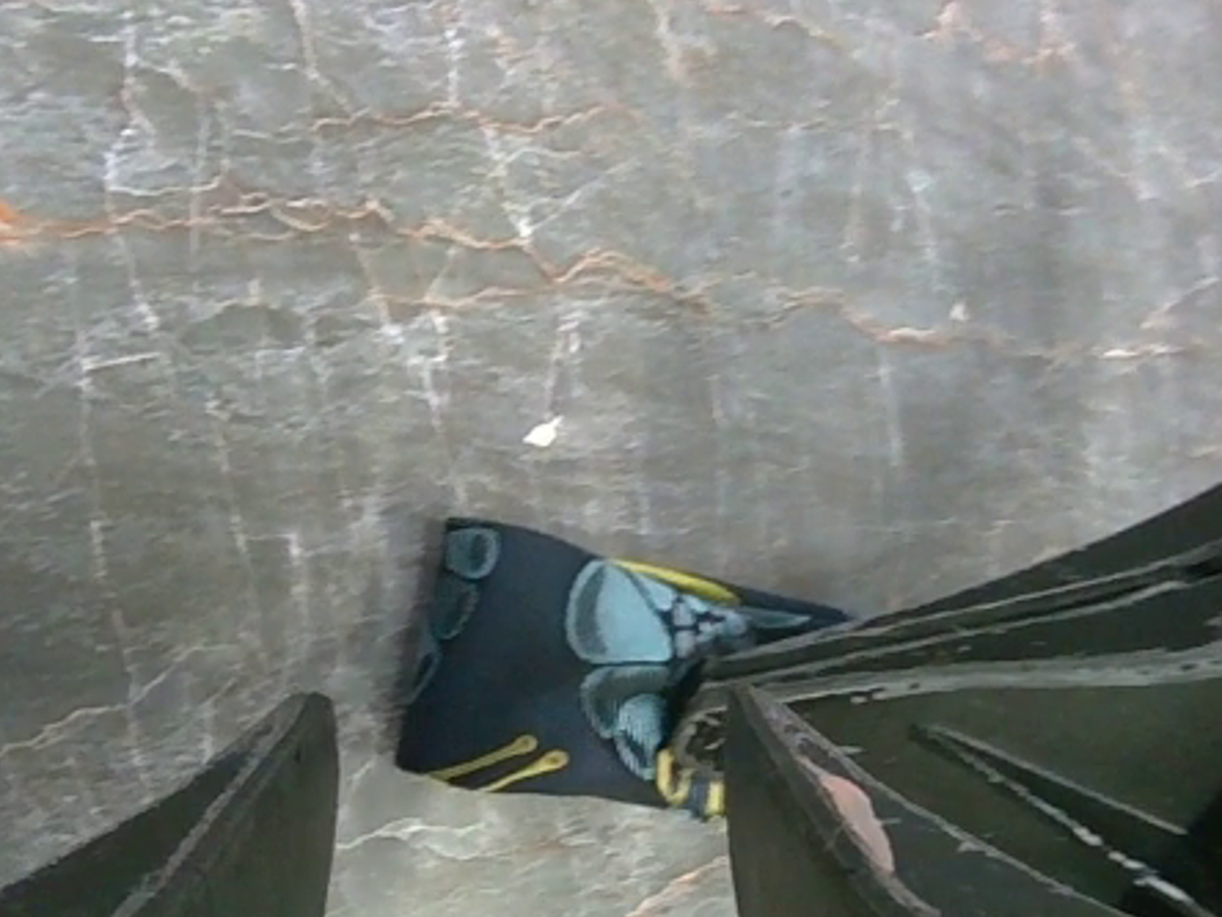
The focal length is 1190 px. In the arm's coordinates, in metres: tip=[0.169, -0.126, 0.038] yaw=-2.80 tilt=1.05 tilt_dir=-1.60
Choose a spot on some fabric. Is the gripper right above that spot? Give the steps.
Fabric: at (568, 634)
Going straight down, the gripper lands at: (467, 719)
Offset right in the image ≈ 0.013 m
Offset up in the image ≈ 0.011 m
Image right, in the arm's axes = (cos(yaw), sin(yaw)) = (cos(-2.80), sin(-2.80)) = (-0.942, -0.335)
Image up, in the arm's axes = (-sin(yaw), cos(yaw)) = (0.335, -0.942)
Move = offset right × image right + offset up × image up = 0.013 × (-0.942, -0.335) + 0.011 × (0.335, -0.942) = (-0.009, -0.015) m
Goal = tip + move = (0.169, -0.126) + (-0.009, -0.015) = (0.160, -0.141) m
Distance to move = √((-0.009)² + (-0.015)²) = 0.017 m
Lined up (within 0.02 m)? 0.017 < 0.02, so yes
